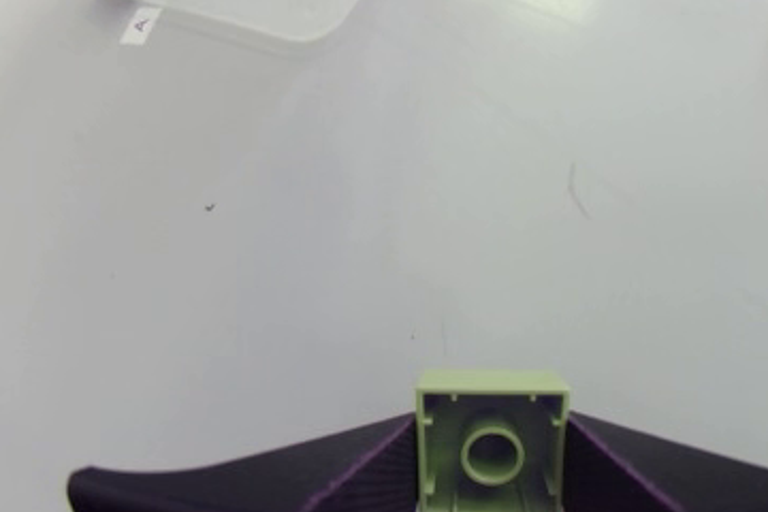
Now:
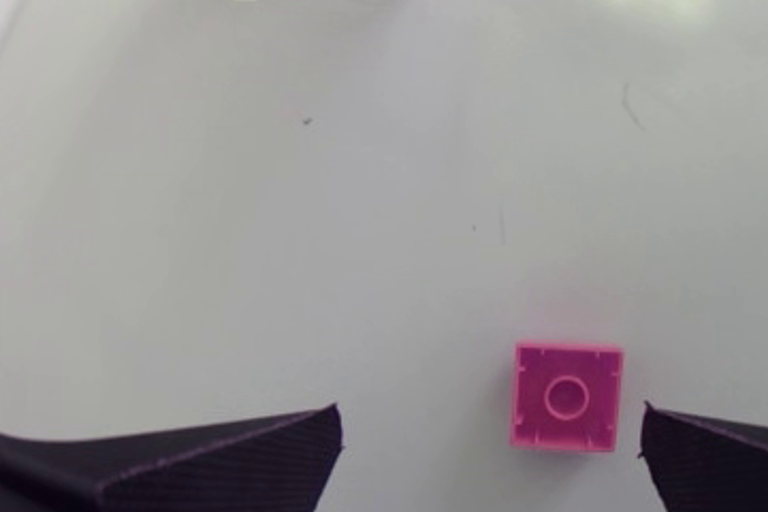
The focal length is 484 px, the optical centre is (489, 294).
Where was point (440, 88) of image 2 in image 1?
[364, 164]
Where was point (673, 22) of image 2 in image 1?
[614, 87]
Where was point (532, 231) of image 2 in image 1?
[473, 327]
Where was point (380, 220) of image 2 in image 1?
[307, 320]
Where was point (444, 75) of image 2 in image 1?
[369, 148]
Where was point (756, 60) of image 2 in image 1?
[696, 128]
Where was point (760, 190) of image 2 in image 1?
[698, 267]
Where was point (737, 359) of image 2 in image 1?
[677, 430]
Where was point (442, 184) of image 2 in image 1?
[373, 278]
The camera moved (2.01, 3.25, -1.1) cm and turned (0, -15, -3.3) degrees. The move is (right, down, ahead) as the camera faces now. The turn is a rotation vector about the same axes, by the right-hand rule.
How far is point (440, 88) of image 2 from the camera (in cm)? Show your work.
In image 1: (364, 164)
Lens distortion: too large to triangulate
Depth by eye ≈ 16.7 cm
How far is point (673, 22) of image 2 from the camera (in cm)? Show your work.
In image 1: (614, 87)
Lens distortion: too large to triangulate
Depth by eye ≈ 15.5 cm
